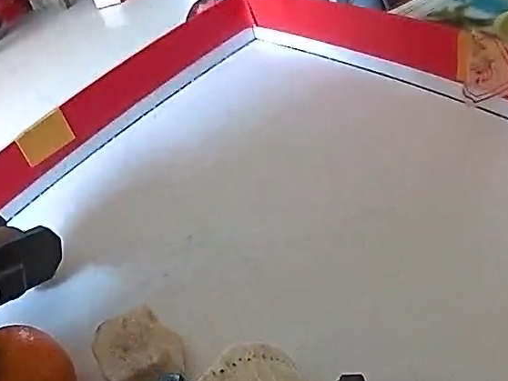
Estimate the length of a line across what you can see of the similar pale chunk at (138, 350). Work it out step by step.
Actual size ~ 2.2 cm
Edges: (103, 377), (170, 327)
Size in pixels = sqrt((170 - 103)**2 + (377 - 327)**2) = 84 px
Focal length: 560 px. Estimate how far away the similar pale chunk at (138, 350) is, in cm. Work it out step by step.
Depth = focal length * actual size / size in pixels = 560 * 2.2 / 84 = 14.7 cm
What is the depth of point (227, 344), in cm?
15.3
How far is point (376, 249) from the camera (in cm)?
16.3
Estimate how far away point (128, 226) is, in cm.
20.0
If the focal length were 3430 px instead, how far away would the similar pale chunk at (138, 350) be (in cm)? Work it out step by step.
Depth = focal length * actual size / size in pixels = 3430 * 2.2 / 84 = 89.8 cm
